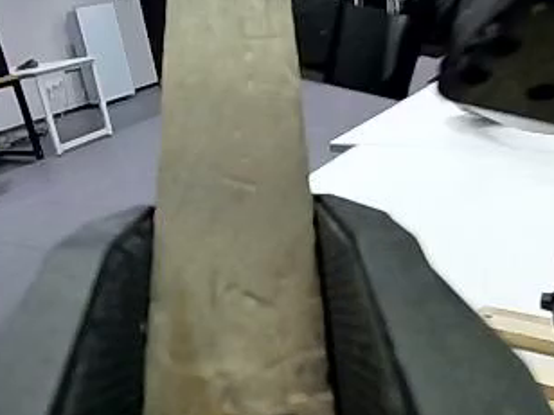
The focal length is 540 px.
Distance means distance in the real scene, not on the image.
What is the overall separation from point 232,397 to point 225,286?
0.02 metres

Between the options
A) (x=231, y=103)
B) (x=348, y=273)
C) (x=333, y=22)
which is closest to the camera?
(x=348, y=273)

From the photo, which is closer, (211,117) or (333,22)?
(211,117)

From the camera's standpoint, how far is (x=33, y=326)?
0.06m

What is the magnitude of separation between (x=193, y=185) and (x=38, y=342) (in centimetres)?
4.1

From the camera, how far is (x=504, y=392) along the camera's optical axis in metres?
0.06

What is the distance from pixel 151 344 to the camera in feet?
0.26

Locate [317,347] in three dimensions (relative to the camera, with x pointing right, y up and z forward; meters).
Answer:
(0.006, -0.020, 0.080)

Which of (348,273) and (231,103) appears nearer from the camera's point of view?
(348,273)

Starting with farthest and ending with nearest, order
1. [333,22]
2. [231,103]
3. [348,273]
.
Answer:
1. [333,22]
2. [231,103]
3. [348,273]

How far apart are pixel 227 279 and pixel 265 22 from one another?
5.8cm

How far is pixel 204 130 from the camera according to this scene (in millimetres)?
99

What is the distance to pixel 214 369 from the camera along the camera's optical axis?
0.08 metres

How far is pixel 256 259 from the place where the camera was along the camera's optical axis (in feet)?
0.28

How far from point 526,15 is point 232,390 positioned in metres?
0.09

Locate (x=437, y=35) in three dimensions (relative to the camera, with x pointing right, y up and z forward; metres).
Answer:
(0.042, 0.046, 0.151)

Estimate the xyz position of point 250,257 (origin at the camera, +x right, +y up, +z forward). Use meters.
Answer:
(-0.004, -0.008, 0.086)

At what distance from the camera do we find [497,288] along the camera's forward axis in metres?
0.47

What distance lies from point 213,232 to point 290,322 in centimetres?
1.9

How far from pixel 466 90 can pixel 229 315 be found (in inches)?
3.29

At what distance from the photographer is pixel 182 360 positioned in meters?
0.08

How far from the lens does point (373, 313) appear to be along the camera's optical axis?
65 millimetres

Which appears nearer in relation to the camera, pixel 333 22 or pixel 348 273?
pixel 348 273
